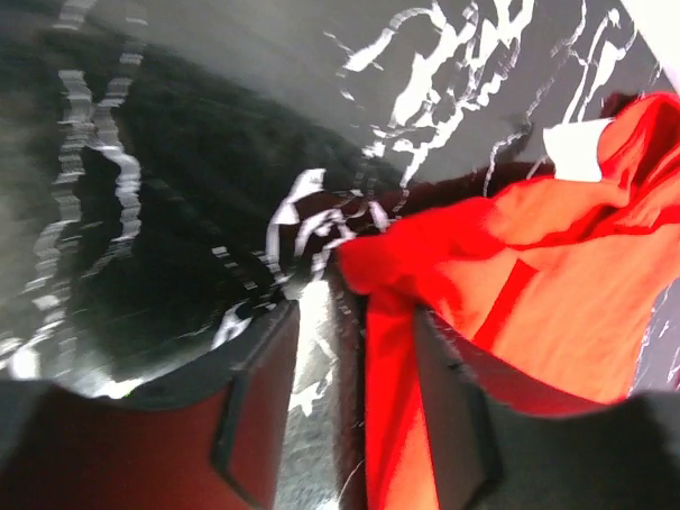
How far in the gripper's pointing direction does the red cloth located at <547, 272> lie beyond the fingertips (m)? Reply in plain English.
The approach depth from the fingertips to the red cloth located at <547, 272> is about 0.043m.

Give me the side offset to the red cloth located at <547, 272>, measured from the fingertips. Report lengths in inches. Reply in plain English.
In the left-right direction, the red cloth located at <547, 272> is displaced from the claw by 3.4in right.

